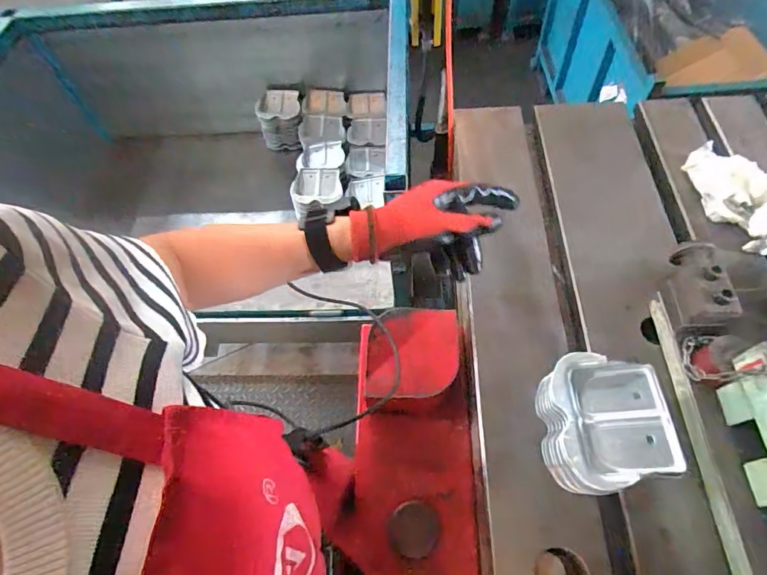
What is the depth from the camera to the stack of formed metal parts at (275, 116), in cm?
126.7
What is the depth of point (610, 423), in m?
0.404
